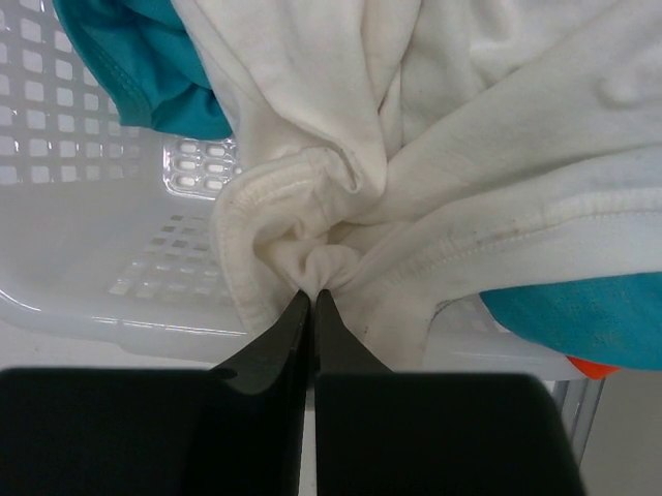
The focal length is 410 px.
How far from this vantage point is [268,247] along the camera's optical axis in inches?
5.91

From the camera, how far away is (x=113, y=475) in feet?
0.093

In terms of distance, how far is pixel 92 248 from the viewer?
0.171 meters

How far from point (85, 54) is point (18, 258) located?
0.271 feet

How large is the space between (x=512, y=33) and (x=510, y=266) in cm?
7.6

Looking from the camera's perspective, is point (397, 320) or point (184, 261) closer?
point (397, 320)

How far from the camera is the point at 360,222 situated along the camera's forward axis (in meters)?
0.169

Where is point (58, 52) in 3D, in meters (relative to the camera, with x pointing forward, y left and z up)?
(0.157, 0.107, 0.080)

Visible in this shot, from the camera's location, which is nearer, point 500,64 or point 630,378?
point 500,64

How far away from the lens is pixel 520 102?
13.0 cm

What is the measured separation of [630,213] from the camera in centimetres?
11.6

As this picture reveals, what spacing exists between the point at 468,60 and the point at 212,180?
14.9 centimetres

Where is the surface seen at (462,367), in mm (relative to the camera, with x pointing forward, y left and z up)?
(154, -50, -43)

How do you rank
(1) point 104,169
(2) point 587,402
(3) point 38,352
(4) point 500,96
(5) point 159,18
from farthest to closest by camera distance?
(2) point 587,402 → (3) point 38,352 → (1) point 104,169 → (5) point 159,18 → (4) point 500,96

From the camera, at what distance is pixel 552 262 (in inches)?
4.95

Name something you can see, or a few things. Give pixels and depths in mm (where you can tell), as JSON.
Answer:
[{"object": "teal t-shirt", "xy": [134, 62], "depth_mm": 177}, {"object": "white mesh basket", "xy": [93, 258]}, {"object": "orange t-shirt", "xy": [592, 367], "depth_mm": 151}, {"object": "white t-shirt", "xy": [414, 145], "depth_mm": 151}]

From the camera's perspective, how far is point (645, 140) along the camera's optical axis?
0.404ft

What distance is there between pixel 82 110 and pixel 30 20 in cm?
3.6
